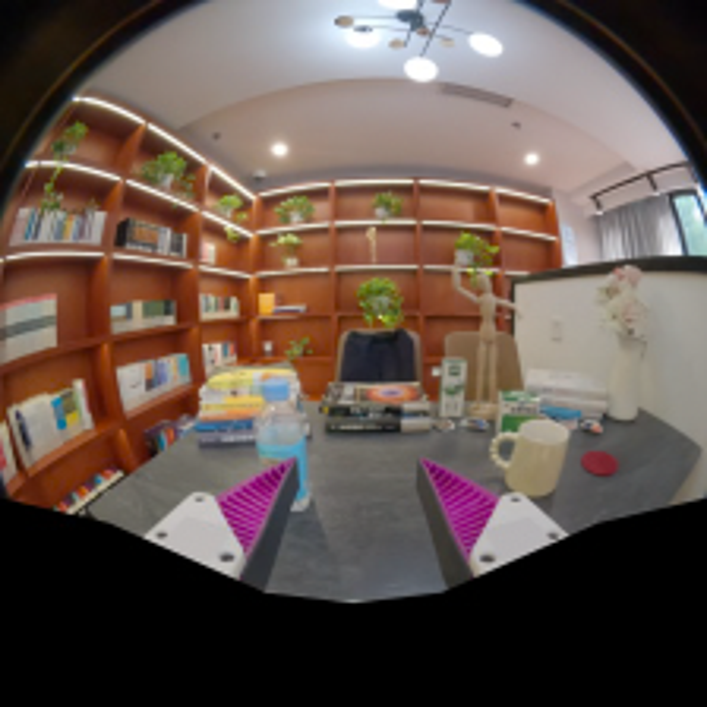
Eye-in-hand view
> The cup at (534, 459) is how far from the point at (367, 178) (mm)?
2720
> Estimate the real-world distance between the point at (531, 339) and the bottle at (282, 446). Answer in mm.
1315
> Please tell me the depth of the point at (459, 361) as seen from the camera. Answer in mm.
572
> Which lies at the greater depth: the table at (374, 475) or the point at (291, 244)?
point at (291, 244)
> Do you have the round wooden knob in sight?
no
